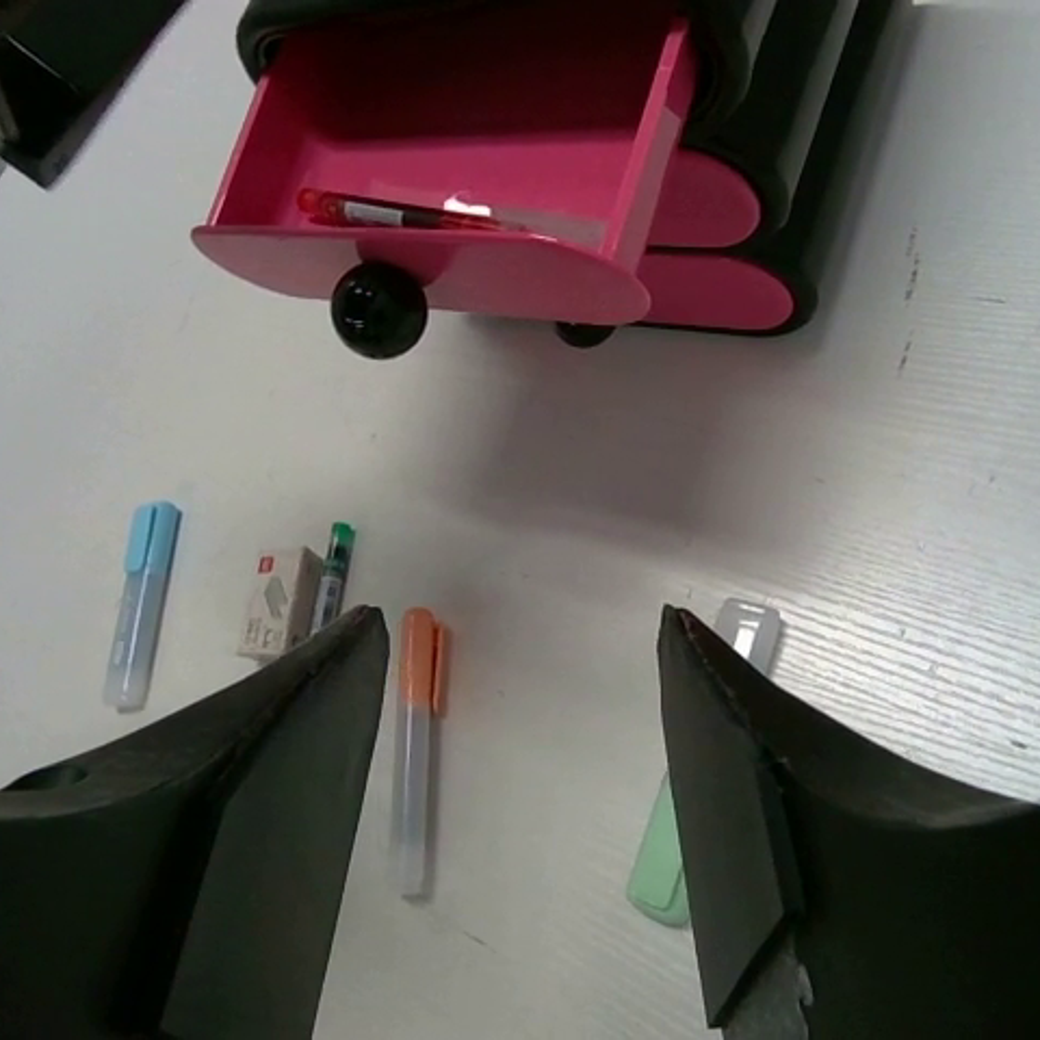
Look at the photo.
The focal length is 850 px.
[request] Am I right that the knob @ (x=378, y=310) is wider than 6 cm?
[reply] No.
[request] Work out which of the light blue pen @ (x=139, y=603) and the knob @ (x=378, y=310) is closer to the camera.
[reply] The knob is closer to the camera.
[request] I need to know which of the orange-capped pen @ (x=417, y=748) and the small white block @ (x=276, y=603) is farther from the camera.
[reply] It would be the small white block.
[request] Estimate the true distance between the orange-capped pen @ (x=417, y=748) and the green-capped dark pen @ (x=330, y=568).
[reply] 11.2 cm or so.
